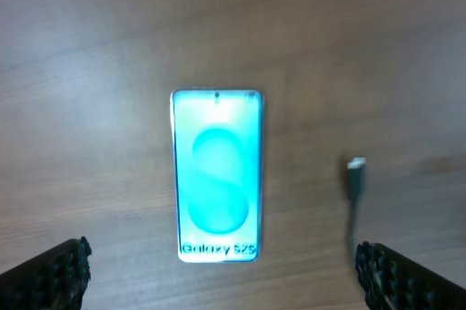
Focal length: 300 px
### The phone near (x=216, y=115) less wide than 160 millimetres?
Yes.

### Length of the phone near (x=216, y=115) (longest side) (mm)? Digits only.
146

